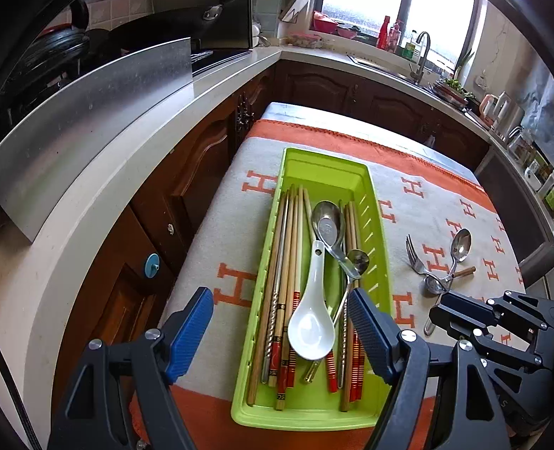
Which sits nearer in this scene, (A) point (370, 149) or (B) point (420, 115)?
(A) point (370, 149)

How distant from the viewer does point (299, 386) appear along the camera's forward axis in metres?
0.15

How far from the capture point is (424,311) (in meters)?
0.20

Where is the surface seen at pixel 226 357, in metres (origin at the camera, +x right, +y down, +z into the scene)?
(-0.044, 0.114, 0.159)

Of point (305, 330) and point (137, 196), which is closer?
point (305, 330)

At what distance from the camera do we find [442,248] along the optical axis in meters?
0.26

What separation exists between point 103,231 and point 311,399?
232mm

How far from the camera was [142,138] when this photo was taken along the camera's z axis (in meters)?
0.18

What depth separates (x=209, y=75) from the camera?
333mm

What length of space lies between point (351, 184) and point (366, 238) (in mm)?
100

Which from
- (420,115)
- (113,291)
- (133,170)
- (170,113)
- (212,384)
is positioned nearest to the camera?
(212,384)

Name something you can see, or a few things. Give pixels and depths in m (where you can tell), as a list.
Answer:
- fork [415,258]: 0.242 m
- large metal spoon [327,221]: 0.248 m
- white ceramic spoon [309,331]: 0.168 m
- wooden-handled spoon [465,272]
- green tray [325,161]: 0.282 m
- smaller spoon [433,285]: 0.214 m

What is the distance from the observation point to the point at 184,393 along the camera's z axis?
0.432 ft

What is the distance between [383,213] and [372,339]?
0.25 meters

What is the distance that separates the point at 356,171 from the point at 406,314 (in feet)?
0.64

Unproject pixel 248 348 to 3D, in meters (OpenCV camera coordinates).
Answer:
(-0.020, 0.085, 0.133)

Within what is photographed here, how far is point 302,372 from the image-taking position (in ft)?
0.51

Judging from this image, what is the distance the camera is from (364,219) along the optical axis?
0.25 meters
